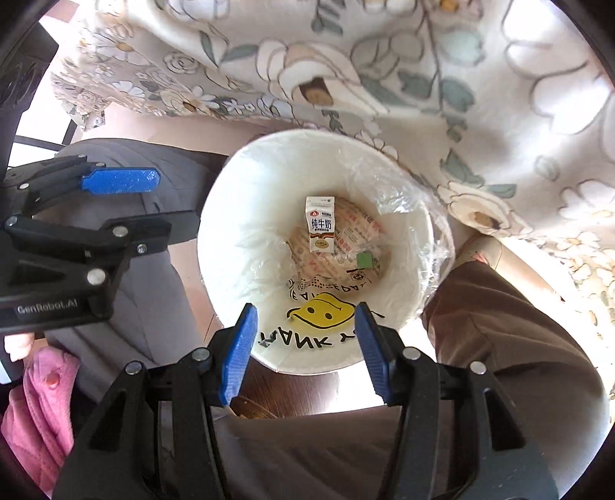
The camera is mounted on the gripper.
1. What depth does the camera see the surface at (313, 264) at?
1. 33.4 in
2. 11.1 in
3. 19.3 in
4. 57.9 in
3. 19.3 in
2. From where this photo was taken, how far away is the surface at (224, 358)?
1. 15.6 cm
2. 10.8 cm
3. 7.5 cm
3. 7.5 cm
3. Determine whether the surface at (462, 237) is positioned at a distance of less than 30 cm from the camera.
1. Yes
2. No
2. No
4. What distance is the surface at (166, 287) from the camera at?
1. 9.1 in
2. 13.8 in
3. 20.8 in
1. 9.1 in
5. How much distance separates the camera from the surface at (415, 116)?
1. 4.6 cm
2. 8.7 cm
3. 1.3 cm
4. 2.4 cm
2. 8.7 cm
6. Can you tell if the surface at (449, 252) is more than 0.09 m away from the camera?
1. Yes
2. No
1. Yes
